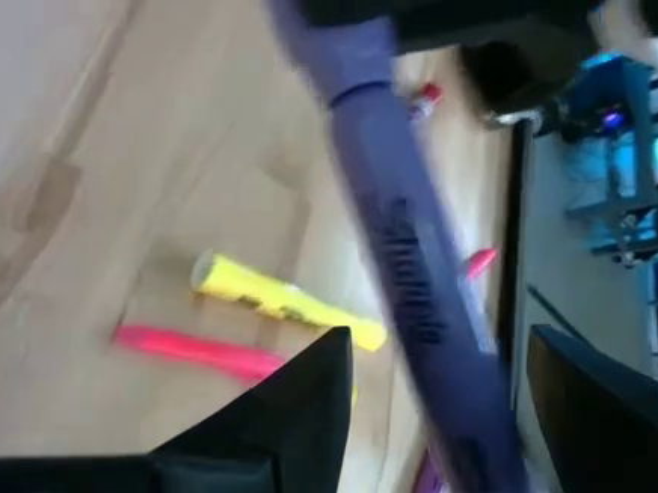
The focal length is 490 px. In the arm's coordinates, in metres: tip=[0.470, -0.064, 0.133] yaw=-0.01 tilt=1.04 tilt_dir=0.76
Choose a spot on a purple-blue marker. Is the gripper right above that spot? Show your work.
Purple-blue marker: pixel (343, 53)
Spot straight below the gripper: (151, 375)
Error right in the picture ≈ -0.044 m (measured parallel to the ground, though from here the point appears right of the landing spot)
Error up in the picture ≈ 0.046 m
Picture right, in the arm's axes = (cos(yaw), sin(yaw)) = (cos(-0.01), sin(-0.01)) = (1.000, -0.010)
Picture up, in the arm's axes = (-sin(yaw), cos(yaw)) = (0.010, 1.000)
Move = error right · picture right + error up · picture up = -0.044 · (1.000, -0.010) + 0.046 · (0.010, 1.000) = (-0.044, 0.046) m
Target = tip + move = (0.470, -0.064) + (-0.044, 0.046) = (0.426, -0.018) m
Length of the move = √((-0.044)² + 0.046²) = 0.064 m
Lined up (within 0.02 m)? 0.064 ≥ 0.02, so no
